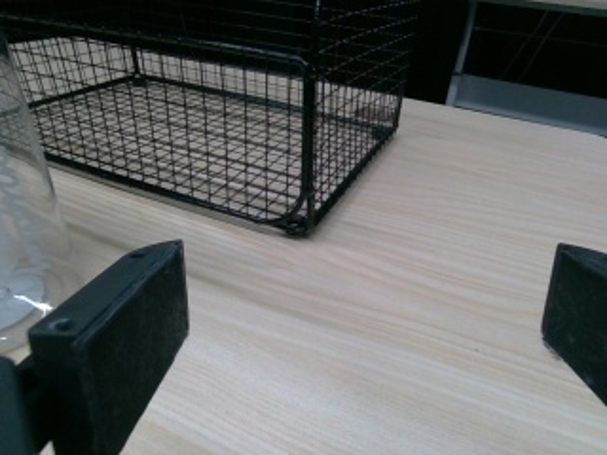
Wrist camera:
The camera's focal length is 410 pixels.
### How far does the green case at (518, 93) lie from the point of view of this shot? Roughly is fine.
There isn't a green case in this view.

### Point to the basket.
(207, 105)

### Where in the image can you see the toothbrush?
I can't tell, because I don't see any toothbrush.

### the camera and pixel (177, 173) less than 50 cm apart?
yes

